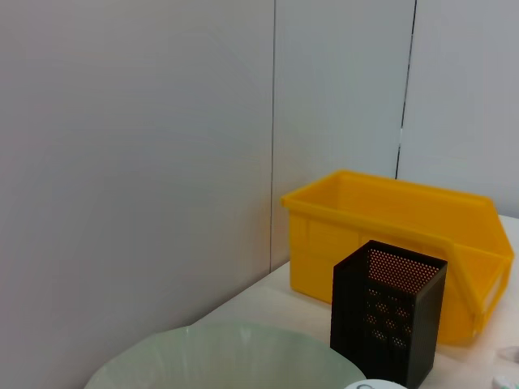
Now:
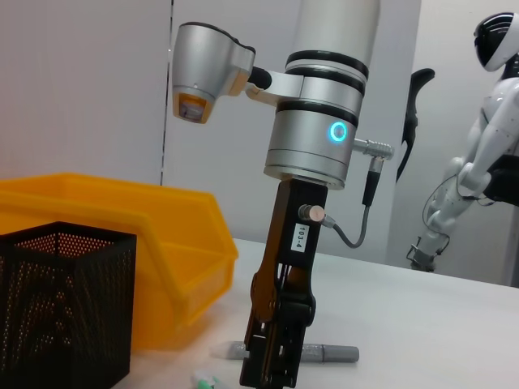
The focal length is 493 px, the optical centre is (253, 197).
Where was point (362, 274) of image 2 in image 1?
out of view
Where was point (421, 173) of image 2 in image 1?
out of view
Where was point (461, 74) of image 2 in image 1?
out of view
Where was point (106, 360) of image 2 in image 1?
[423, 362]
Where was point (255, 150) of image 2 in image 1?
[504, 121]
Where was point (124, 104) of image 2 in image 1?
[366, 81]
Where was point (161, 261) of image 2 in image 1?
[463, 279]
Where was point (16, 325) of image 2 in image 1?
[359, 333]
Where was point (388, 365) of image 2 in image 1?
out of view
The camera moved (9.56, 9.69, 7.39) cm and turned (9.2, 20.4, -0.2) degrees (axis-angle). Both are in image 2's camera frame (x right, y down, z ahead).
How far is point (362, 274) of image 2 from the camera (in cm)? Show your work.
Same point in image 1: out of view, so can't triangulate
Depth: about 69.9 cm
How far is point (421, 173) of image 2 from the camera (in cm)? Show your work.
Same point in image 1: out of view, so can't triangulate
Depth: about 244.6 cm
